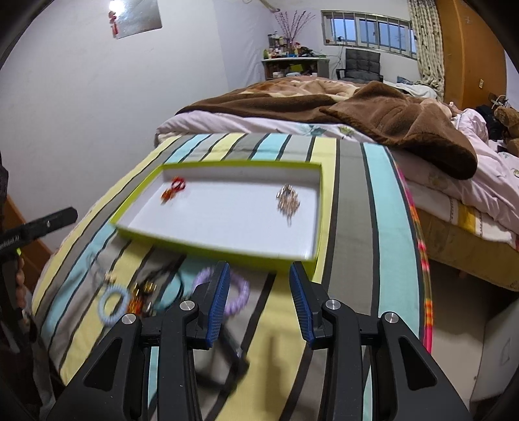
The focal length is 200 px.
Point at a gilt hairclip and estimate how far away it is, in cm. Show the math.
Position in the image: (288, 201)
Endpoints: (278, 211), (298, 197)
Span in pixels = √((298 - 278)² + (211 - 197)²) = 24 px
Real span ≈ 3.2 cm
Depth = focal length × real span / span in pixels = 200 × 3.2 / 24 = 26.7 cm
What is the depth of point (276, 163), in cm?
27.2
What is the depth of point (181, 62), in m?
1.149
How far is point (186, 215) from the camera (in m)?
0.264
